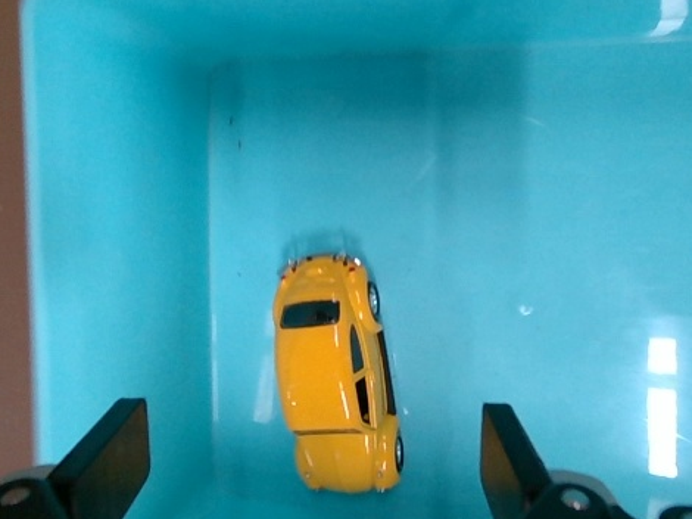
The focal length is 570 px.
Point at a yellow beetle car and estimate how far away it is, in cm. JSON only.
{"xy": [332, 360], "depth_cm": 23.2}
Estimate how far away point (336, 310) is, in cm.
23.5
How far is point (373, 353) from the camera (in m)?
0.243
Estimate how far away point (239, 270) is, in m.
0.277
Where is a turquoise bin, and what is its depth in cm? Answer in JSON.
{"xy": [551, 117], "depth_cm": 23.2}
